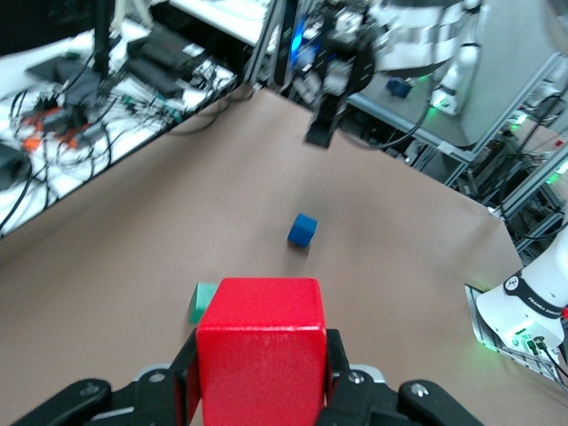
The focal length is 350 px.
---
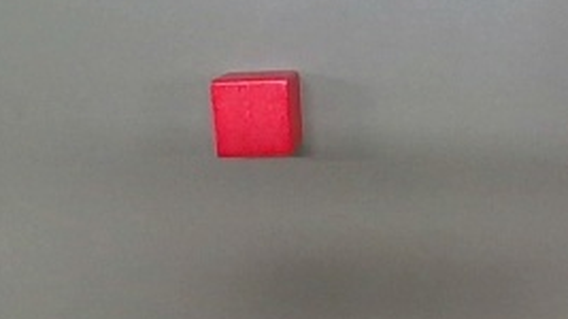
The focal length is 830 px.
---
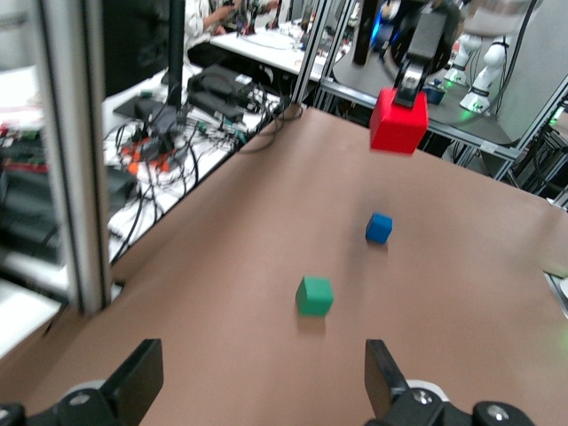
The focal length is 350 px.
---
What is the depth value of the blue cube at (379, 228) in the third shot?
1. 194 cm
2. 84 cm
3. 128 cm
2. 84 cm
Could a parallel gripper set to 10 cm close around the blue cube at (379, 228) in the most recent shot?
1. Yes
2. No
1. Yes
